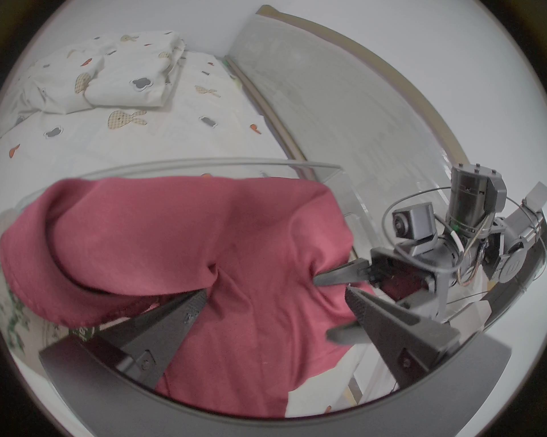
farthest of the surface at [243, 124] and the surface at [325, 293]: surface at [243, 124]
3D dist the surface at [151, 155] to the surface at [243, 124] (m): 0.26
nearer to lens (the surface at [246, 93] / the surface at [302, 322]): surface at [302, 322]
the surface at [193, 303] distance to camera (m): 0.07
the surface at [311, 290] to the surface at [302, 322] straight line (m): 0.04
